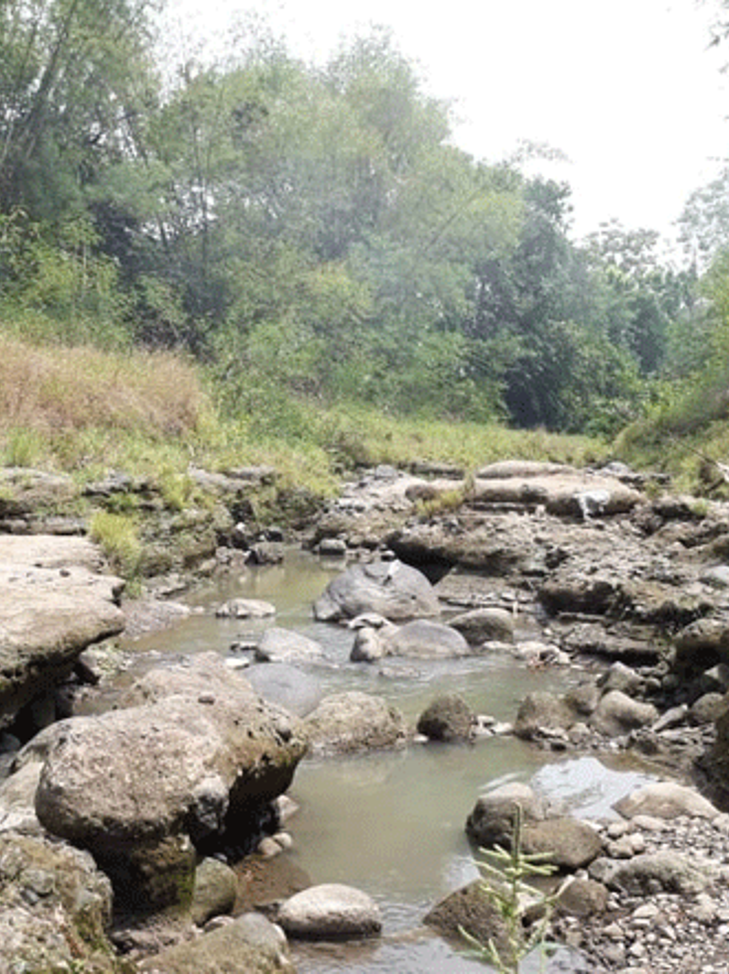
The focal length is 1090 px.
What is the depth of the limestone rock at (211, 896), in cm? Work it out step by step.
Endpoints: (209, 857), (201, 926)
Actual size ≈ 25.3 cm
Size in pixels = sqrt((209 - 201)^2 + (926 - 857)^2) = 69 px
Distance = focal length * actual size / size in pixels = 1090 * 25.3 / 69 = 399.7 cm
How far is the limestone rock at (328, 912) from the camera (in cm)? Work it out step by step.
Endpoints: (274, 917), (382, 917)
Actual size ≈ 38.6 cm
Size in pixels = 382 - 274 = 108 px
Distance = focal length * actual size / size in pixels = 1090 * 38.6 / 108 = 389.6 cm
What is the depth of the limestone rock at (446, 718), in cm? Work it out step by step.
Endpoints: (415, 724), (477, 724)
Actual size ≈ 35.1 cm
Size in pixels = 477 - 415 = 62 px
Distance = focal length * actual size / size in pixels = 1090 * 35.1 / 62 = 617.1 cm
